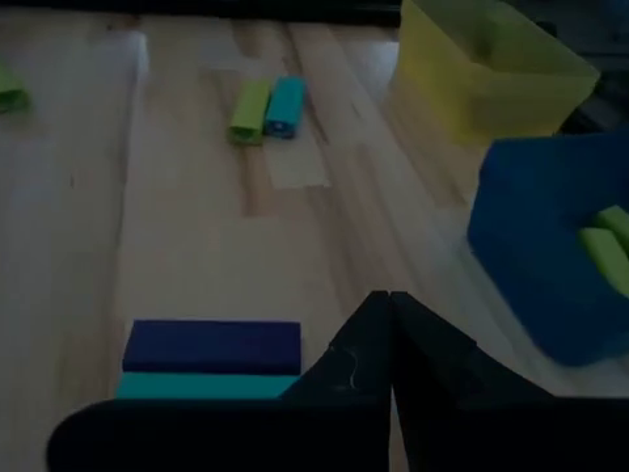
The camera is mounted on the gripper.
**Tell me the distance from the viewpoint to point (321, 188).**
30.1 centimeters

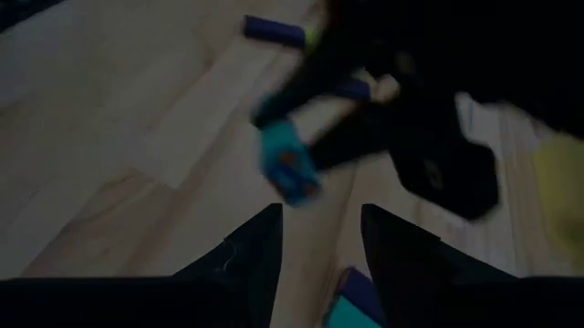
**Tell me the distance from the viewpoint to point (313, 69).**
12.1 centimeters

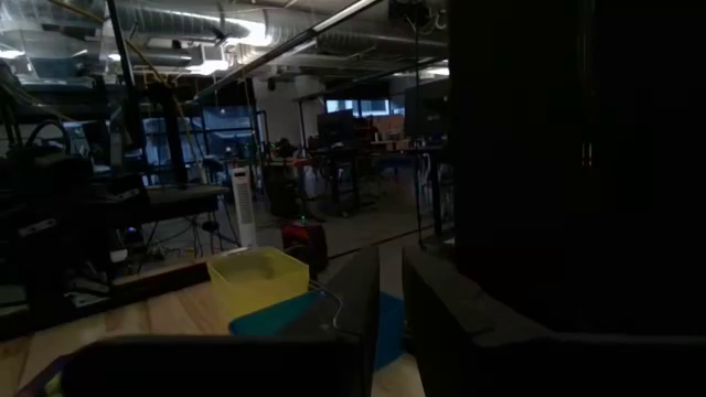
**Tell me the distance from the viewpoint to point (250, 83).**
474.4 centimeters

